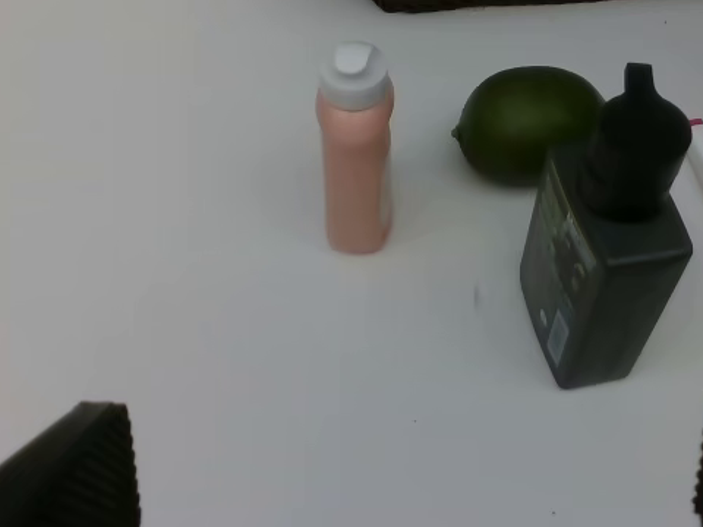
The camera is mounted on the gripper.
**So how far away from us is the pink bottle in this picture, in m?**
0.377 m

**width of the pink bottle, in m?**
0.029 m

